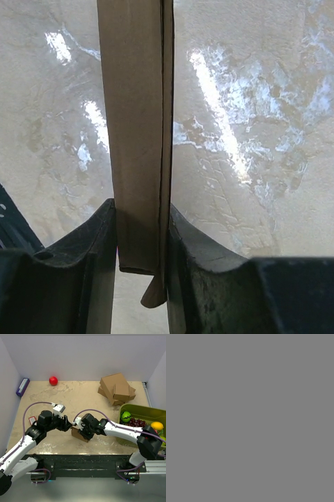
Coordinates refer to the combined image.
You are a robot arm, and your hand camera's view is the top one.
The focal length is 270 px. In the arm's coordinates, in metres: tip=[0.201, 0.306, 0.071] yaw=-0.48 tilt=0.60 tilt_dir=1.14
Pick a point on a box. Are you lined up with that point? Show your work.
Box: at (136, 125)
Where the gripper would land if it went straight down: (139, 204)
Offset right in the picture ≈ 0.000 m
Offset up in the picture ≈ 0.046 m
Picture right, in the arm's axes = (cos(yaw), sin(yaw)) = (cos(-0.48), sin(-0.48)) = (0.887, -0.462)
Picture up, in the arm's axes = (-sin(yaw), cos(yaw)) = (0.462, 0.887)
Move = offset right × picture right + offset up × picture up = 0.000 × (0.887, -0.462) + 0.046 × (0.462, 0.887) = (0.021, 0.041) m
Goal = tip + move = (0.201, 0.306) + (0.021, 0.041) = (0.222, 0.347) m
Distance to move = √(0.021² + 0.041²) = 0.046 m
Lined up (within 0.02 m)? 0.046 ≥ 0.02, so no
